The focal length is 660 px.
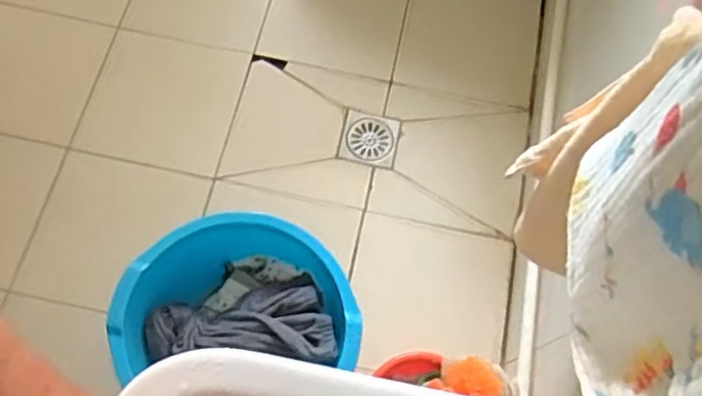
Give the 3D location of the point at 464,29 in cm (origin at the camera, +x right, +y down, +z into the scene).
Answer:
(25.4, -37.7, 147.1)

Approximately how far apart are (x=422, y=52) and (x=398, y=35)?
0.067 meters

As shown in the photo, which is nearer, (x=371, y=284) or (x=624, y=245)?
(x=624, y=245)

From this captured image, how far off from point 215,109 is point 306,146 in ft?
0.666

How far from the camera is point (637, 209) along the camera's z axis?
1.400ft

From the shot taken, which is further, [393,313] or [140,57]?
[140,57]

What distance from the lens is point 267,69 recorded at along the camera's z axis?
1388 mm

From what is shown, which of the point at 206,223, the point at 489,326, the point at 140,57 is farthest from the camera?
the point at 140,57

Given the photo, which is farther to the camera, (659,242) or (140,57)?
(140,57)

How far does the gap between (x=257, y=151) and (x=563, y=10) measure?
692 mm

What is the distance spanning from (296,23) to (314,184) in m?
0.395

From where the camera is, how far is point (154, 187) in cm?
128.1

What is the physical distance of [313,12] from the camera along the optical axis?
147.0cm

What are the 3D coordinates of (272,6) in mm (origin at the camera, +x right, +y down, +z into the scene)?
(-175, -430, 1479)

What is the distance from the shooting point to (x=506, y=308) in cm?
122.3

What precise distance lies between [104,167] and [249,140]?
11.48 inches

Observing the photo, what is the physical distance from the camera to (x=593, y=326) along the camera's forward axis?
49.8cm

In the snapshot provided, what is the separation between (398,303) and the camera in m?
1.224

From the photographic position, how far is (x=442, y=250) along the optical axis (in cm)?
126.7

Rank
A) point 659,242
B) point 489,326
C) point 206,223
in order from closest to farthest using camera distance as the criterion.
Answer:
point 659,242, point 206,223, point 489,326

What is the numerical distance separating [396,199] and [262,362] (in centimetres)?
90.9

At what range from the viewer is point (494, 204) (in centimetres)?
130.1

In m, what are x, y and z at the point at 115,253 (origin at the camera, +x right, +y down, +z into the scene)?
(-0.446, 0.105, 1.248)
